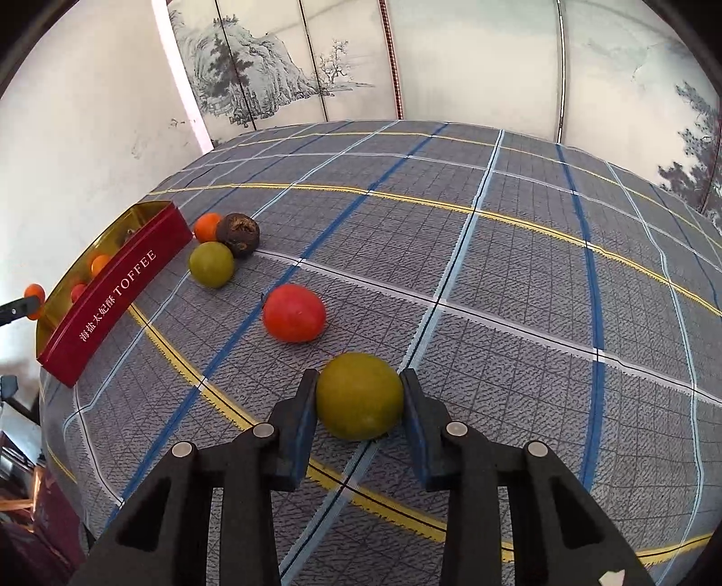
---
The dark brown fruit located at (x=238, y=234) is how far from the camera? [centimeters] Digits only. 20
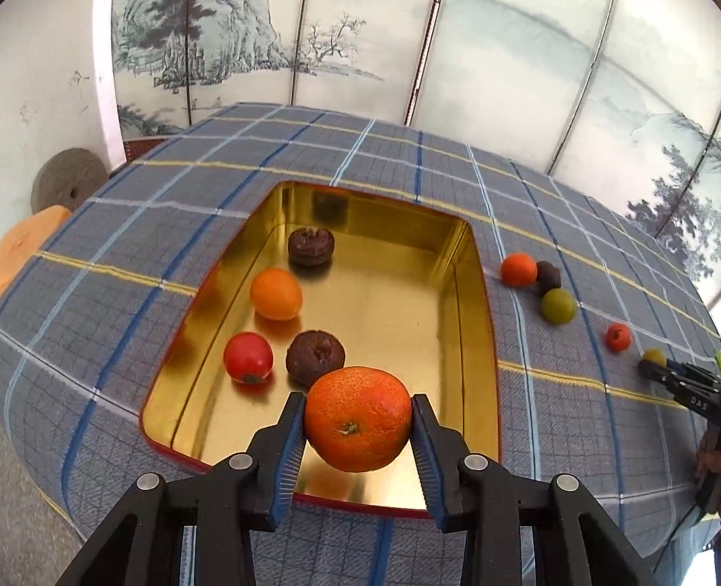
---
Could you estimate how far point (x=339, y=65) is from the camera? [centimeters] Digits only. 87
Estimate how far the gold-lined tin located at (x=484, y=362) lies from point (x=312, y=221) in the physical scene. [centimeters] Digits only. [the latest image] 20
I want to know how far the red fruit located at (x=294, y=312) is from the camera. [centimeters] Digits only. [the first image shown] 14
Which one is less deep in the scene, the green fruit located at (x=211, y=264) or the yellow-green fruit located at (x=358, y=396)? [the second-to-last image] yellow-green fruit
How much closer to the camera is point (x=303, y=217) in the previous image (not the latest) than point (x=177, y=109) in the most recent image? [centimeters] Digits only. 83
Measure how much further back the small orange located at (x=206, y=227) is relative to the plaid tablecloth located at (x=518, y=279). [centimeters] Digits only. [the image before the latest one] 5
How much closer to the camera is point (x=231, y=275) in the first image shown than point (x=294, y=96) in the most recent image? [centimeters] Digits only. 83
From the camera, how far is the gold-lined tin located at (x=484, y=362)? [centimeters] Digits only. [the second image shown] 18
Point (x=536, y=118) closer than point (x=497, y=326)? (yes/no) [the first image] no
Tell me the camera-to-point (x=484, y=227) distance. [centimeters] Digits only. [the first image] 20
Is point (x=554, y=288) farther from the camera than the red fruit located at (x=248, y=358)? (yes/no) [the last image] yes
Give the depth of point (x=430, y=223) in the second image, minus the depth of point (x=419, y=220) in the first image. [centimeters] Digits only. 6
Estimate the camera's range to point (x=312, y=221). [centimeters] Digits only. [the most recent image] 29
